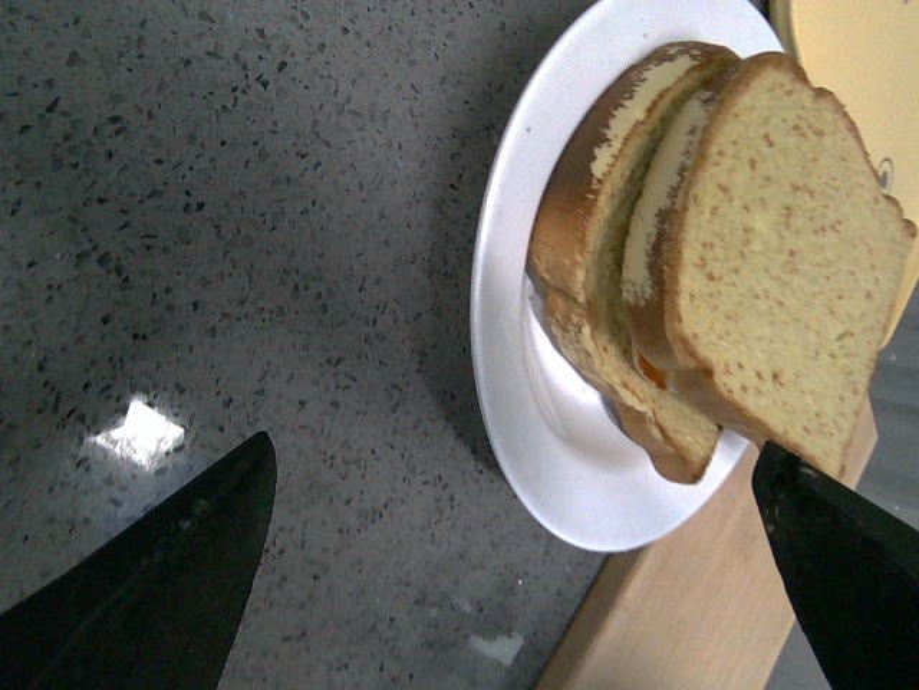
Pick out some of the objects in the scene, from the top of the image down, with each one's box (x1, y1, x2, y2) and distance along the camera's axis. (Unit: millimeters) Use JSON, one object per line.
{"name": "white plate", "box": [471, 0, 781, 552], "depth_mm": 186}
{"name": "bread slice", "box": [528, 42, 737, 483], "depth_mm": 162}
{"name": "bread slice", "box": [622, 53, 916, 476], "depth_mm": 167}
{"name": "wooden cutting board", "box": [536, 404, 877, 690], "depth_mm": 304}

